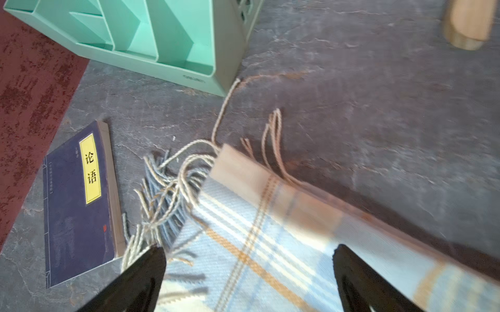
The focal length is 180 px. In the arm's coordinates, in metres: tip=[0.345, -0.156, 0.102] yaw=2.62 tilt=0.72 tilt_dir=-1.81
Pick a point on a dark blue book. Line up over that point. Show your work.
Dark blue book: pixel (78, 205)
Where the gripper would land: (266, 230)
Offset right in the picture ≈ -0.268 m
Offset up in the picture ≈ 0.018 m
Picture right, in the arm's axes = (cos(yaw), sin(yaw)) = (cos(2.62), sin(2.62)) = (-0.867, 0.498)
Picture up, in the arm's axes = (-sin(yaw), cos(yaw)) = (-0.498, -0.867)
Move = offset right * picture right + offset up * picture up = -0.268 * (-0.867, 0.498) + 0.018 * (-0.498, -0.867) = (0.223, -0.149) m
Goal = tip + move = (0.345, -0.156) + (0.223, -0.149) = (0.568, -0.305) m
Length of the move = sqrt(0.223^2 + (-0.149)^2) = 0.268 m
Lined up to begin with (within 0.02 m)? 0.268 >= 0.02, so no
